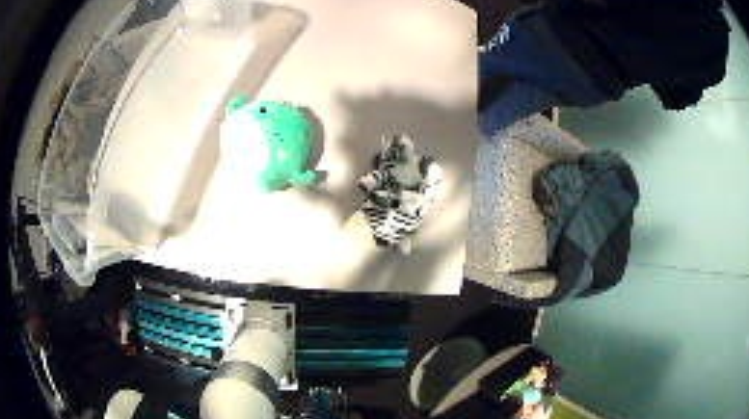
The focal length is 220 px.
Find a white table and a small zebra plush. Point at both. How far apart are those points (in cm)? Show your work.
White table: pixel (377, 41), depth ≈ 34.8 cm
Small zebra plush: pixel (400, 192), depth ≈ 31.4 cm
Difference across the image ≈ 33.6 cm
Depth difference = 34.8 - 31.4 = 3.4 cm
Total distance = √(difference across the image² + depth difference²) = √(33.6² + 3.4²) = 33.8 cm
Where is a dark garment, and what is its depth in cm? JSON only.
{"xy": [594, 215], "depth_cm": 89.9}
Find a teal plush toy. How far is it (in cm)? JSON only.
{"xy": [281, 140], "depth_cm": 23.3}
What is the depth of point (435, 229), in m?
0.409
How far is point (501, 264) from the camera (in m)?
0.901
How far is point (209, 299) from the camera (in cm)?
29.5
